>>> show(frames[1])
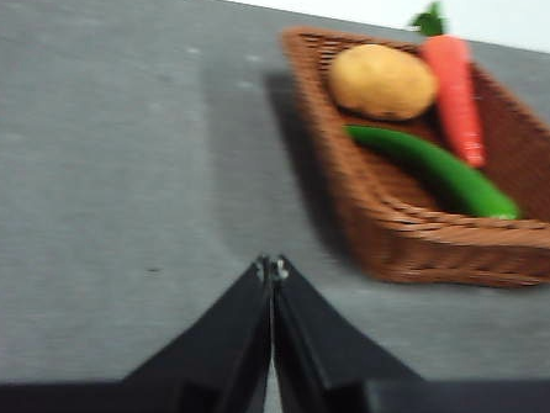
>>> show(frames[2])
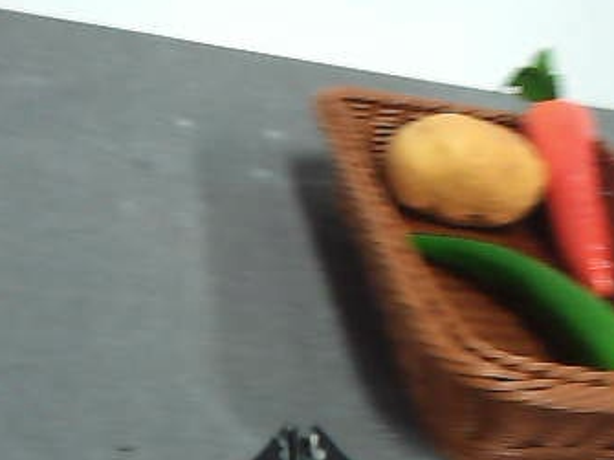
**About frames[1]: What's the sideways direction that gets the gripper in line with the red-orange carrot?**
Right

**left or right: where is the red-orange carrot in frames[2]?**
Right

